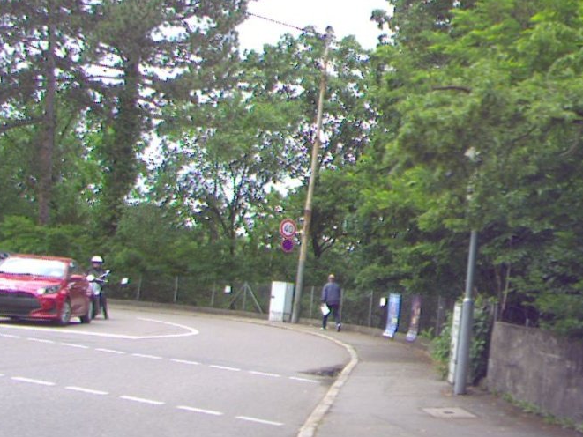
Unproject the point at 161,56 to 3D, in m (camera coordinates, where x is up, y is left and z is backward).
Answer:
(7.04, 5.57, -43.73)

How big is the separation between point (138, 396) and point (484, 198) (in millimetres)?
4335

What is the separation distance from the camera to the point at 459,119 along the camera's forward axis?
7.45 metres

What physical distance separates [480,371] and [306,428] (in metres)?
4.41

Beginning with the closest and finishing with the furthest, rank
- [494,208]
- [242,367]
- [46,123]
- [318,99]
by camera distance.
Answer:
[494,208], [242,367], [318,99], [46,123]

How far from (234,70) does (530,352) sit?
1005 inches

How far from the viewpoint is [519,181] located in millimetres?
11195

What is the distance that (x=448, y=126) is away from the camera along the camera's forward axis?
7.61m

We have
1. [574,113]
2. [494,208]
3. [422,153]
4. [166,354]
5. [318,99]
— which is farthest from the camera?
[318,99]

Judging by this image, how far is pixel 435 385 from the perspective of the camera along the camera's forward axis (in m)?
12.8

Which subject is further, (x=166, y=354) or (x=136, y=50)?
(x=136, y=50)

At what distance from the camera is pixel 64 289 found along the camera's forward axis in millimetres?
20130

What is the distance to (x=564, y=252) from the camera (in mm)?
9919

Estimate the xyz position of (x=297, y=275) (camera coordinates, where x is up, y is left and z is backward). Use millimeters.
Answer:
(-2042, -285, -33649)

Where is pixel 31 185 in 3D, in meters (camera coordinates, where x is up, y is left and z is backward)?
(1.21, 10.76, -41.97)

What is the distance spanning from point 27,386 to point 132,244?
29338 millimetres

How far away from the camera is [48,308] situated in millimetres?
19549

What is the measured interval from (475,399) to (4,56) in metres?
32.9

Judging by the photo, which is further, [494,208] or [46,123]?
[46,123]

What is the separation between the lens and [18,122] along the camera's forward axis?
4760cm

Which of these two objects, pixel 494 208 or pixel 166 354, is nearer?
pixel 494 208

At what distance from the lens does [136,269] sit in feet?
123

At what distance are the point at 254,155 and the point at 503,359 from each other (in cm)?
2511
